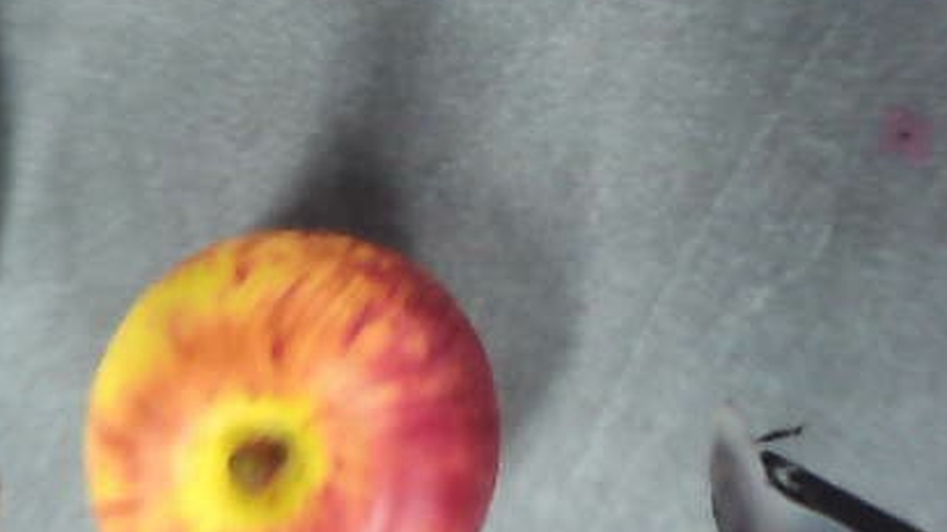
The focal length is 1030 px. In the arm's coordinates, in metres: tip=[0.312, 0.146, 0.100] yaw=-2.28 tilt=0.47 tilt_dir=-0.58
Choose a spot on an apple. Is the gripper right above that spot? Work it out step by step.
Apple: pixel (292, 441)
Going straight down, the gripper lands at: (371, 443)
Gap right in the picture ≈ -0.012 m
Gap up in the picture ≈ 0.000 m
Picture right, in the arm's axes = (cos(yaw), sin(yaw)) = (cos(-2.28), sin(-2.28)) = (-0.651, -0.759)
Picture up, in the arm's axes = (-sin(yaw), cos(yaw)) = (0.759, -0.651)
Move = gap right × picture right + gap up × picture up = -0.012 × (-0.651, -0.759) + 0.000 × (0.759, -0.651) = (0.008, 0.009) m
New position = tip + move = (0.312, 0.146) + (0.008, 0.009) = (0.320, 0.155) m
Length of the move = √(0.008² + 0.009²) = 0.012 m
Lined up (within 0.02 m)? 0.012 < 0.02, so yes
